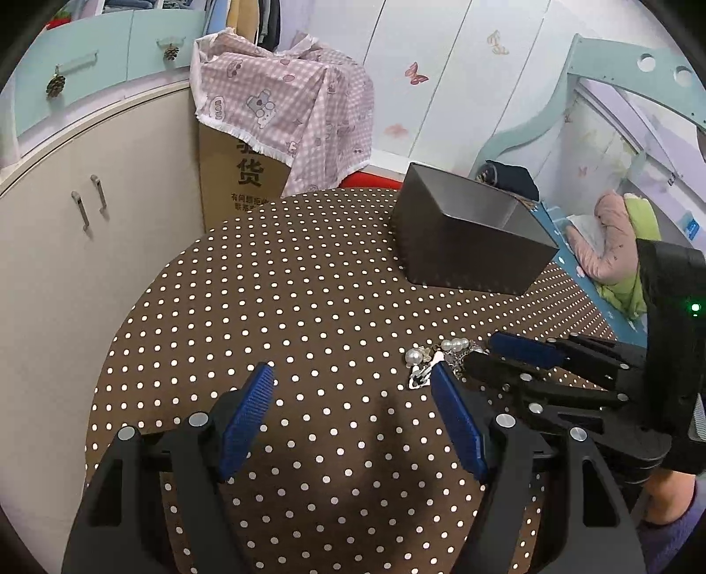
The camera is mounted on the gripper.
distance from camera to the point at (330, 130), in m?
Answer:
0.724
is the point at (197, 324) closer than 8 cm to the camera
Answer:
No
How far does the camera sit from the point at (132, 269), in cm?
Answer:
63.0
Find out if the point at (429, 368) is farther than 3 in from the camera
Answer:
Yes
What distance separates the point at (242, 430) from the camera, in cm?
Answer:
7.7
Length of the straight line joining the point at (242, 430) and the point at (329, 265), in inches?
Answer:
6.1
